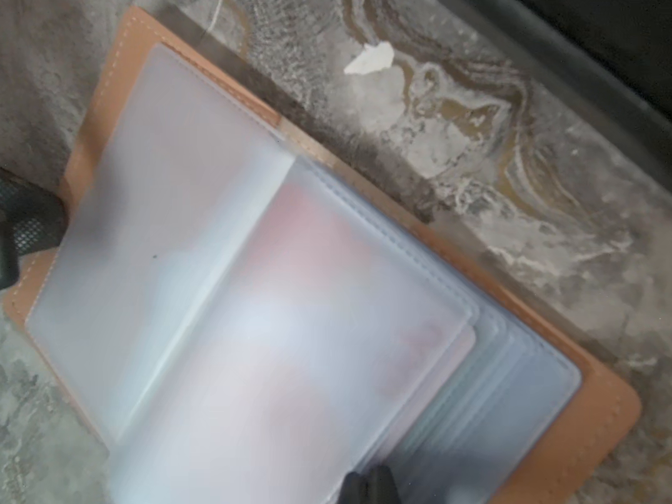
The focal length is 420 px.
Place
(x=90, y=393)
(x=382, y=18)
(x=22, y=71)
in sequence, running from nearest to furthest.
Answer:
(x=382, y=18) < (x=90, y=393) < (x=22, y=71)

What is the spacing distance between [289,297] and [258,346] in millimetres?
14

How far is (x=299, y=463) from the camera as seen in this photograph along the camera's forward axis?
0.326 ft

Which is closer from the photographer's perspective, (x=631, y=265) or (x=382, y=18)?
(x=631, y=265)

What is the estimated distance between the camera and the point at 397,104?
10.3 centimetres

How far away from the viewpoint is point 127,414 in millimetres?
122

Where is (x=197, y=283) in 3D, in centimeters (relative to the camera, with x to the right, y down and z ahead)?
(-3.6, 0.8, 11.3)

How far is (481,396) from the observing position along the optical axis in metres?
0.09

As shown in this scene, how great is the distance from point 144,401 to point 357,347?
6.4cm

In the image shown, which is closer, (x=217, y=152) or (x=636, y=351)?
(x=636, y=351)

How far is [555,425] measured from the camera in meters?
0.08

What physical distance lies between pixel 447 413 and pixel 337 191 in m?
0.05

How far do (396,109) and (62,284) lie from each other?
0.375ft

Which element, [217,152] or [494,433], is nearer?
[494,433]

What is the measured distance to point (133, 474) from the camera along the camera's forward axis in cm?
11.7

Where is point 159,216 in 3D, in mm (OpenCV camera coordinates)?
(-49, -9, 120)

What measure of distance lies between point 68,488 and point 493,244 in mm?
154

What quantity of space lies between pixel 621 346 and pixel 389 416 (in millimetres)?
52

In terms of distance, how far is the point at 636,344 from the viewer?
3.29 inches

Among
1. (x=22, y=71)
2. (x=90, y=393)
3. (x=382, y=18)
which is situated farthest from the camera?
(x=22, y=71)

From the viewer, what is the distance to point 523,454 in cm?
8.6

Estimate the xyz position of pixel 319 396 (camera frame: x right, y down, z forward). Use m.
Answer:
(-0.003, 0.031, 0.097)

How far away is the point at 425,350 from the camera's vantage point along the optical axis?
90 millimetres
